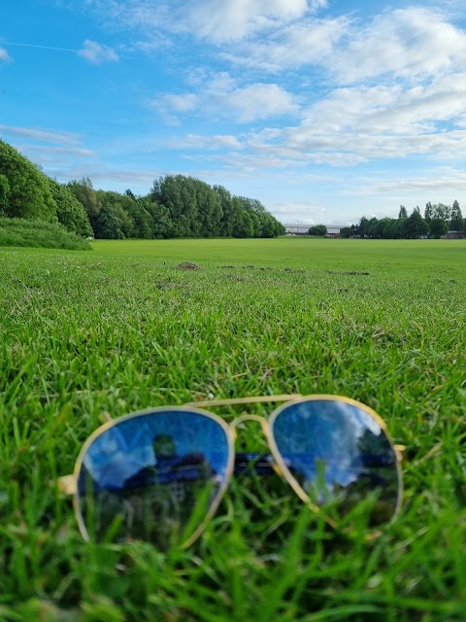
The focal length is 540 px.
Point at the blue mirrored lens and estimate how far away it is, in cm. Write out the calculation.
Pixel: (153, 476)
Edge pixels: (82, 515), (225, 435)
Size in pixels = √((225 - 82)² + (515 - 435)²) = 164 px
Real size ≈ 6.4 cm
Distance from the camera = focal length × real size / size in pixels = 540 × 6.4 / 164 = 21.1 cm
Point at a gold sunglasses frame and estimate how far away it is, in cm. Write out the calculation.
Pixel: (232, 434)
Edge pixels: (60, 478), (401, 446)
Size in pixels = √((401 - 60)² + (478 - 446)²) = 342 px
Real size ≈ 14.0 cm
Distance from the camera = focal length × real size / size in pixels = 540 × 14.0 / 342 = 22.1 cm
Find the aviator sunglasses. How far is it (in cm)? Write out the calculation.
Pixel: (201, 467)
Edge pixels: (58, 482), (402, 450)
Size in pixels = √((402 - 58)² + (482 - 450)²) = 345 px
Real size ≈ 13.8 cm
Distance from the camera = focal length × real size / size in pixels = 540 × 13.8 / 345 = 21.6 cm
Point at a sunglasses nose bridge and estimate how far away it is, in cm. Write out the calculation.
Pixel: (249, 418)
Edge pixels: (230, 423), (268, 424)
Size in pixels = √((268 - 230)² + (424 - 423)²) = 38 px
Real size ≈ 1.6 cm
Distance from the camera = focal length × real size / size in pixels = 540 × 1.6 / 38 = 22.7 cm
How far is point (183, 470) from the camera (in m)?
0.21
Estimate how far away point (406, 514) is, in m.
0.21
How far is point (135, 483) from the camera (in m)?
0.21
